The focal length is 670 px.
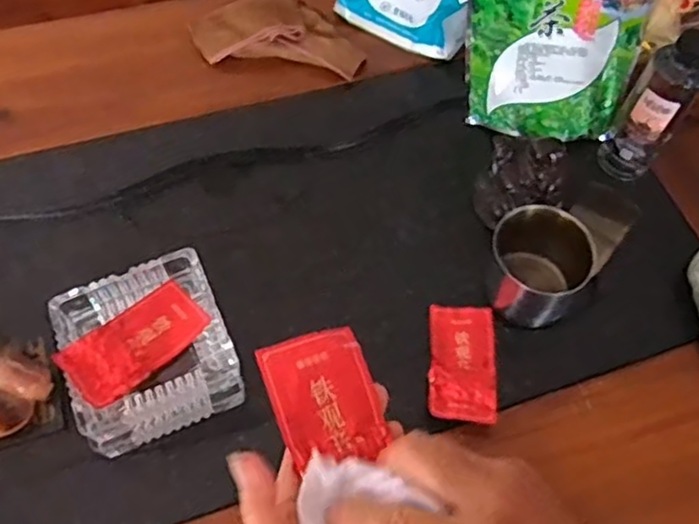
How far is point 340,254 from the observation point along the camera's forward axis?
670 millimetres

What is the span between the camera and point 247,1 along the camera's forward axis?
76.4cm

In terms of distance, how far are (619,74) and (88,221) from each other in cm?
54.9

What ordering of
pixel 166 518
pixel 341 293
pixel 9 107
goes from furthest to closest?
1. pixel 9 107
2. pixel 341 293
3. pixel 166 518

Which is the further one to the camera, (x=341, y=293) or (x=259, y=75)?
(x=259, y=75)

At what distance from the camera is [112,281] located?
57.4 cm

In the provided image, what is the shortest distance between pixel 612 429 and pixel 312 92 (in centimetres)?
46.0

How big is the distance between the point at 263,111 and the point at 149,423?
0.347 m

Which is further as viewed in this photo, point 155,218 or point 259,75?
point 259,75

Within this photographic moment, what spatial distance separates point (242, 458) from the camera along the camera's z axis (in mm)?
345

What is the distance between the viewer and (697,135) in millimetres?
696

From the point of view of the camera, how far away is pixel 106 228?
2.199ft

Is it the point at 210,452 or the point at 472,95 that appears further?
the point at 472,95

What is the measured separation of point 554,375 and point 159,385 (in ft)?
1.287

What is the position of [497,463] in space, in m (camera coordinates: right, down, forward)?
(0.072, 0.096, 0.332)

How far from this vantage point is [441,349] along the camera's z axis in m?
0.603

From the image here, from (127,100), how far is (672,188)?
0.594 meters

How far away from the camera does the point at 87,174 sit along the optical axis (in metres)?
0.688

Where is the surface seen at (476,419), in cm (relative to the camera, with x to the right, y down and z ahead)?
(10.4, 12.7, 55.7)

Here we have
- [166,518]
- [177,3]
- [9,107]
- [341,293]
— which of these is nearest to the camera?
[166,518]

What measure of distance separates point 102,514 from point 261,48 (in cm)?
48.2

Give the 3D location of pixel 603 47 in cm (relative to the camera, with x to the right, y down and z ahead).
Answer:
(25.4, -21.5, 64.7)

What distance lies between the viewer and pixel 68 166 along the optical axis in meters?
0.690
